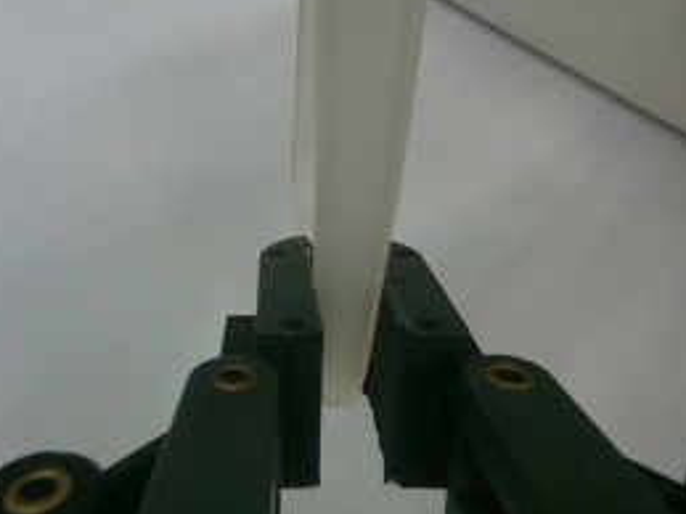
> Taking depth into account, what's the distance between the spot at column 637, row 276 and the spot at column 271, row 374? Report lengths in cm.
Approximately 20.3 cm.
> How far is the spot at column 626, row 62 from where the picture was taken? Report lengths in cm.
Approximately 28.2 cm.
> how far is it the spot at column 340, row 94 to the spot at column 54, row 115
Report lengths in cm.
Approximately 20.7 cm.
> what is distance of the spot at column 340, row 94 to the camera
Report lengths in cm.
Approximately 6.5 cm.
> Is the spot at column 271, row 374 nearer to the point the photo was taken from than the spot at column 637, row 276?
Yes.
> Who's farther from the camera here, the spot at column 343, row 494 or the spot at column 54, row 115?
The spot at column 54, row 115.
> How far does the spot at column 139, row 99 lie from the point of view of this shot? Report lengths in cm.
Approximately 24.4 cm.
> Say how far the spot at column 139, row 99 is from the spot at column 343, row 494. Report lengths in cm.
Approximately 18.1 cm.
